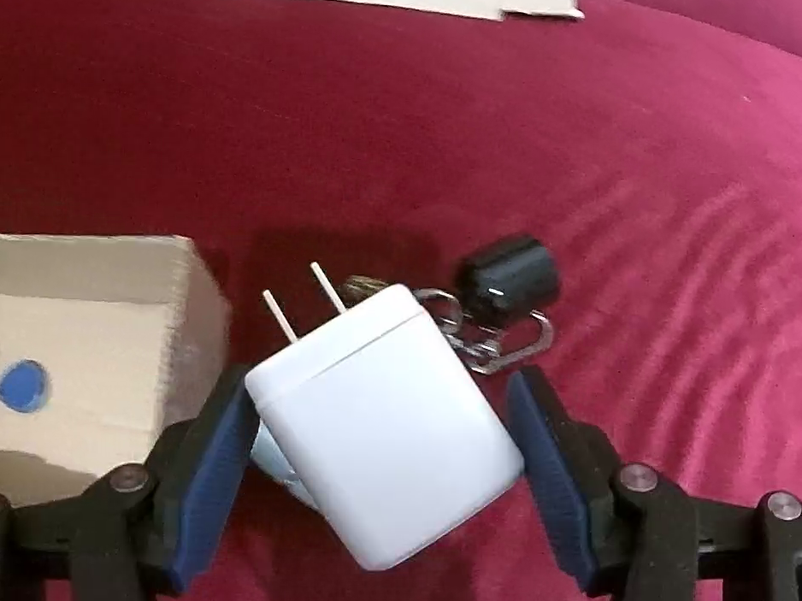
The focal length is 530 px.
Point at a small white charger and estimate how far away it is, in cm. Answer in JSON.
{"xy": [397, 445], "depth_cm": 9.7}
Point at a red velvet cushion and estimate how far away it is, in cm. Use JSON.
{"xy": [748, 318], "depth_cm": 26.2}
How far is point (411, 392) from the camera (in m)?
0.10
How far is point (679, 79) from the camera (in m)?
0.34
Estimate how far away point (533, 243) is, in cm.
23.4
